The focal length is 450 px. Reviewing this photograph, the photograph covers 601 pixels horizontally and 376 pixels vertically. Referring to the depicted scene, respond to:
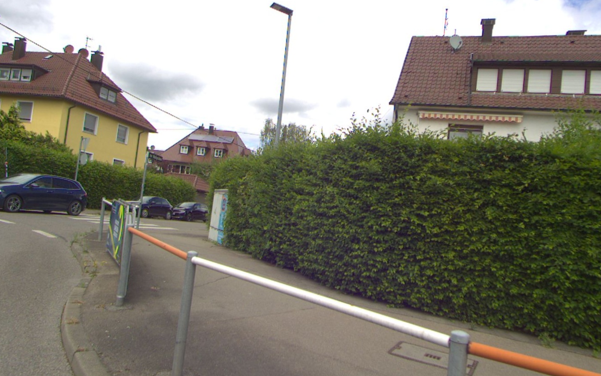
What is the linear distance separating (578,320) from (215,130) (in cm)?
6282

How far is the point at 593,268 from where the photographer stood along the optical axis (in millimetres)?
5685

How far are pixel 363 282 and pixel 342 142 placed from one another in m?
2.50

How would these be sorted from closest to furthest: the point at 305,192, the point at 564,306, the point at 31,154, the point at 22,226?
1. the point at 564,306
2. the point at 305,192
3. the point at 22,226
4. the point at 31,154

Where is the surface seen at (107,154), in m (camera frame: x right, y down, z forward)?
(-15.63, -2.63, 36.59)

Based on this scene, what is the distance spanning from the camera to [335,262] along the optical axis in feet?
24.3

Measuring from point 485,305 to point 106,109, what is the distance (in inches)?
1387

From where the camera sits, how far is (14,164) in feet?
71.8

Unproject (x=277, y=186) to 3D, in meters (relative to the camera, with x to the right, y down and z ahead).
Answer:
(-0.49, -0.03, 9.82)

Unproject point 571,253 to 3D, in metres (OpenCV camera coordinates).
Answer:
(3.48, 0.82, 5.82)

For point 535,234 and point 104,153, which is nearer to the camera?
point 535,234

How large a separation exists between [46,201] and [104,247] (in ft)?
32.3

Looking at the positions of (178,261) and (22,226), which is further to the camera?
(22,226)

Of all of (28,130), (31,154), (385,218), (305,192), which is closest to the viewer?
(385,218)

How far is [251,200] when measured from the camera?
417 inches

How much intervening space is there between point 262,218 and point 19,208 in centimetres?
1162

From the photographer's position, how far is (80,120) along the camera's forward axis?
1313 inches

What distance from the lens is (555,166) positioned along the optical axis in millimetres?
6082

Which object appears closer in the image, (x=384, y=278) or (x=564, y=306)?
(x=564, y=306)

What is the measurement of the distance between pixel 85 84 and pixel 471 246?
118ft

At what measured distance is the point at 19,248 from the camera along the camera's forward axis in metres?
8.88

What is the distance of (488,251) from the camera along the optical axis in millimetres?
6242

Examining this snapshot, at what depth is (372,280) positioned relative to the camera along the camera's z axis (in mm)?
7006
